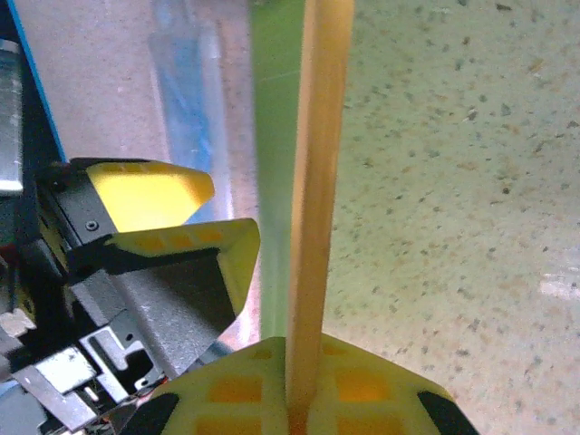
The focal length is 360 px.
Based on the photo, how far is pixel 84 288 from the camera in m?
0.110

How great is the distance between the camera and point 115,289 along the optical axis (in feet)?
0.377

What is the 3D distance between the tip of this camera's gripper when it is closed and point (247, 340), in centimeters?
21.0

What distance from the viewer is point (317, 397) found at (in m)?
0.061

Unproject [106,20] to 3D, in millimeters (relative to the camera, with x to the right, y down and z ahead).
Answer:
(-155, -169, 295)

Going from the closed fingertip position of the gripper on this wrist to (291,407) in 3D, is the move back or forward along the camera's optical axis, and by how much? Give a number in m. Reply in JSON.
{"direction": "back", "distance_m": 0.032}

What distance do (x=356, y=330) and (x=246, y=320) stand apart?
0.119 meters

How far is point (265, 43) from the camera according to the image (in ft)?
0.558

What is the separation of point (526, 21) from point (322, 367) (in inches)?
4.19

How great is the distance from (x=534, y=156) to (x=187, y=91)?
0.676 ft

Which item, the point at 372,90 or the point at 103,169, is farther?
the point at 103,169

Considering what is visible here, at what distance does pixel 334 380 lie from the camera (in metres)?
0.069

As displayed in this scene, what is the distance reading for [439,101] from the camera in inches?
4.75

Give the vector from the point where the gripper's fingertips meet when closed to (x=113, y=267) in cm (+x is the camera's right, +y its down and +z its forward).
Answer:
(-5.8, -2.0, 2.0)

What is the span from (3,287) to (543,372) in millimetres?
185

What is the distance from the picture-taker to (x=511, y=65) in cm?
10.3

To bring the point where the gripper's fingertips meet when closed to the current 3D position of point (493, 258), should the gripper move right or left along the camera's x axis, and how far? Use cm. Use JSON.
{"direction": "right", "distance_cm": 7.0}

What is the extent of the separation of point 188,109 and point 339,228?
0.142 meters

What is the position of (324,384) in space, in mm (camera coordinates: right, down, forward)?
(6, 31, 66)

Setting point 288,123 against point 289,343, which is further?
point 288,123

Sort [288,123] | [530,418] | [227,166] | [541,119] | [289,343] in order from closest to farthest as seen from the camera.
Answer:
[289,343], [541,119], [530,418], [288,123], [227,166]

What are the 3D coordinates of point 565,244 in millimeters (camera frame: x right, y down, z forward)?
(84, 7, 107)

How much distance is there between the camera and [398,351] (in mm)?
171

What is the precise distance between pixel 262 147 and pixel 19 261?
12.2cm

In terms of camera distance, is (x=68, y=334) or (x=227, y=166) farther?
(x=227, y=166)

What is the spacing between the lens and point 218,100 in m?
0.215

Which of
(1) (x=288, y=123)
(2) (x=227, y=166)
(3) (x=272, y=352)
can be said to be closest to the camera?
(3) (x=272, y=352)
